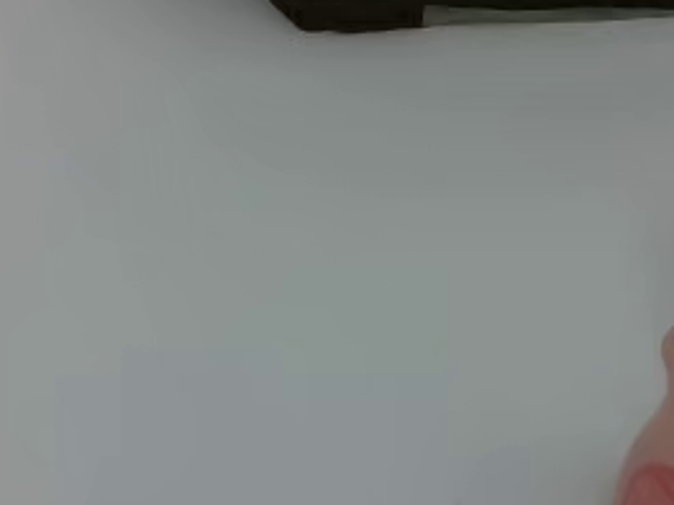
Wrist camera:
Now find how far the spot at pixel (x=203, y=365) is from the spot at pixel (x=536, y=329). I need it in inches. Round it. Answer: Around 4 inches, point to point.
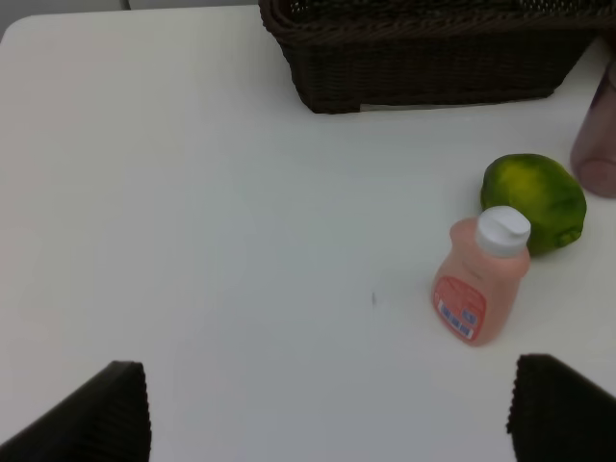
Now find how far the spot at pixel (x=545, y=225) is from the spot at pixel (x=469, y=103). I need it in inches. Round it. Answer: Around 7 inches, point to point.
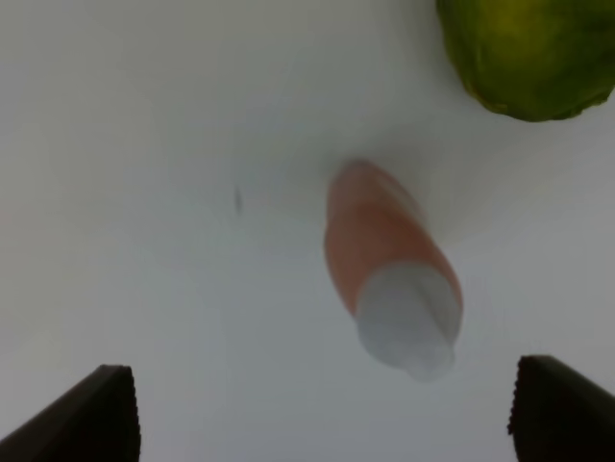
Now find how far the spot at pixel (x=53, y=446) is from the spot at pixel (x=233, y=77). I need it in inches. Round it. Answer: Around 6 inches, point to point.
